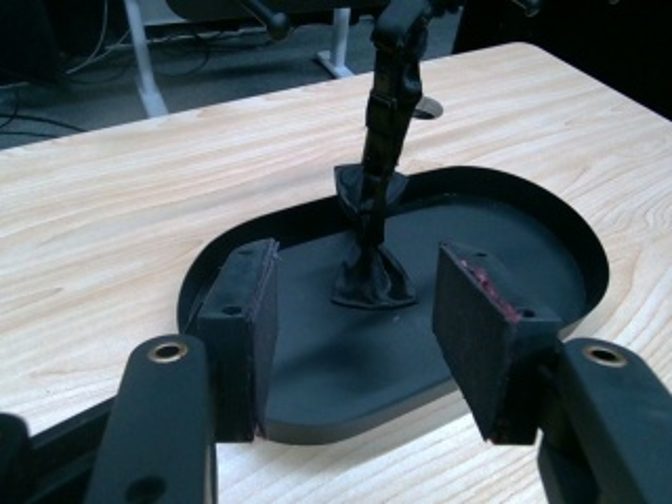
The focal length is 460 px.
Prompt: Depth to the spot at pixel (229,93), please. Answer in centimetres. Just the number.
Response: 162

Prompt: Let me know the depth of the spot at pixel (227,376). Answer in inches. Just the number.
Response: 3

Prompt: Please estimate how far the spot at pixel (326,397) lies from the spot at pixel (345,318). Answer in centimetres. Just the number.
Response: 6

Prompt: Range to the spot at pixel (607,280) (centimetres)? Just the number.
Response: 31

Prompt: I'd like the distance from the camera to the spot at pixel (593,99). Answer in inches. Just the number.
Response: 21

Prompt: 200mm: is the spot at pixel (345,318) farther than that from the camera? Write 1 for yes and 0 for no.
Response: 1

